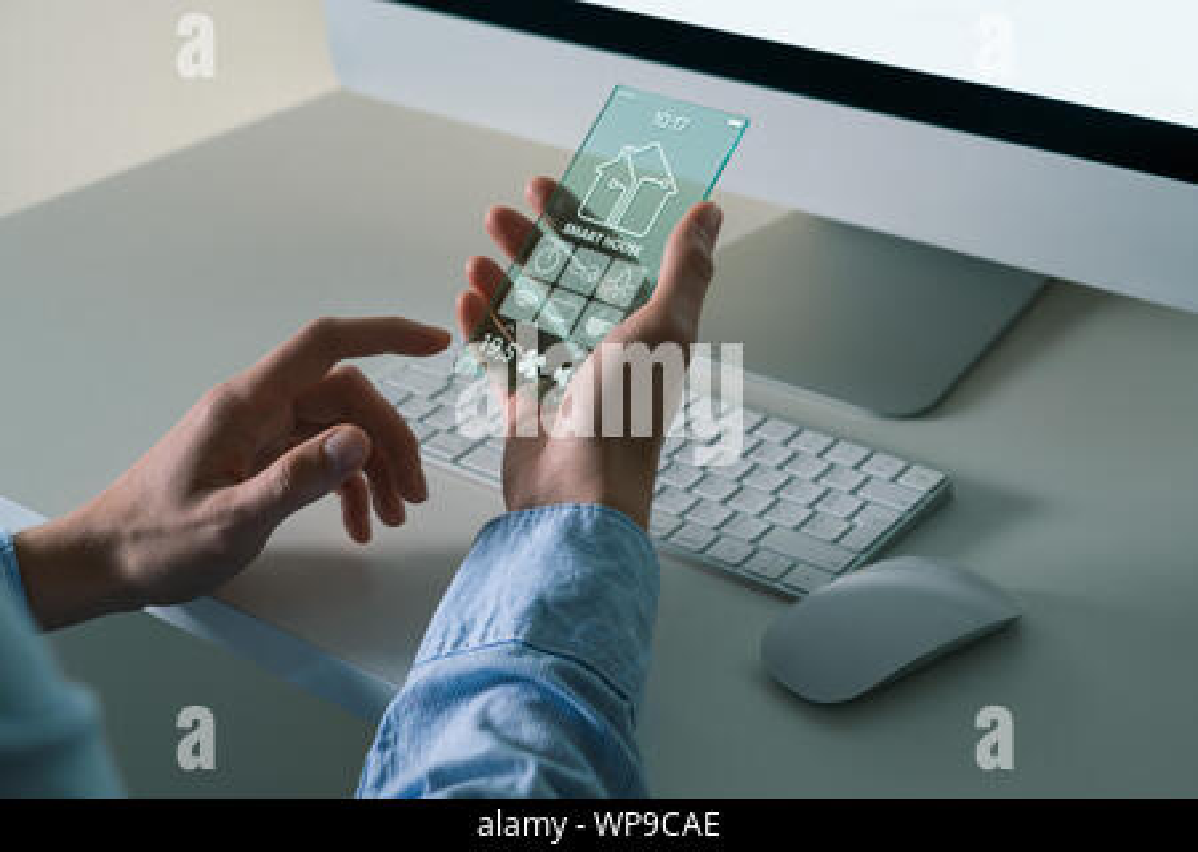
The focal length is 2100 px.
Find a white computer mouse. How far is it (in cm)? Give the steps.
Position in the image: (879, 627)
Opposite edges: (765, 664), (1004, 592)
Span in pixels = sqrt((1004 - 765)^2 + (664 - 592)^2) = 250 px
True span ≈ 9.9 cm
Depth = focal length * true span / span in pixels = 2100 * 9.9 / 250 = 83.2 cm
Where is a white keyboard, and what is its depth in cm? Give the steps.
Position in the image: (736, 504)
Opposite edges: (374, 382), (911, 525)
Span in pixels = sqrt((911 - 374)^2 + (525 - 382)^2) = 556 px
True span ≈ 24.2 cm
Depth = focal length * true span / span in pixels = 2100 * 24.2 / 556 = 91.4 cm
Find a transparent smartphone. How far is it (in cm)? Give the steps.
Position in the image: (602, 232)
Opposite edges: (509, 384), (696, 105)
Span in pixels = sqrt((696 - 509)^2 + (384 - 105)^2) = 336 px
True span ≈ 14.9 cm
Depth = focal length * true span / span in pixels = 2100 * 14.9 / 336 = 93.1 cm
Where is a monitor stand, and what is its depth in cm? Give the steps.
Position in the image: (861, 312)
Opposite edges: (709, 296), (1007, 326)
Span in pixels = sqrt((1007 - 709)^2 + (326 - 296)^2) = 300 px
True span ≈ 15.1 cm
Depth = focal length * true span / span in pixels = 2100 * 15.1 / 300 = 105.7 cm
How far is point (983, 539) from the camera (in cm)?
90.5
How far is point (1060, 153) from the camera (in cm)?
92.0
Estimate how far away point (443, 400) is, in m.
0.978
